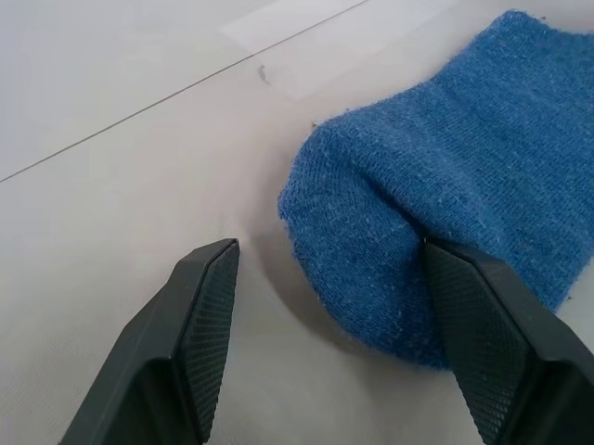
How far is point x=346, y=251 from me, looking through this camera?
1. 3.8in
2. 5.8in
1. 3.8in
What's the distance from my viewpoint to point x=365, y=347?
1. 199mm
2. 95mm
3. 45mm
2. 95mm
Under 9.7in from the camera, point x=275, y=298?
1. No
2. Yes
2. Yes
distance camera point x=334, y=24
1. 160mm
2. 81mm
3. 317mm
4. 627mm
1. 160mm
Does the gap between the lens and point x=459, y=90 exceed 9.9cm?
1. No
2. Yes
2. Yes
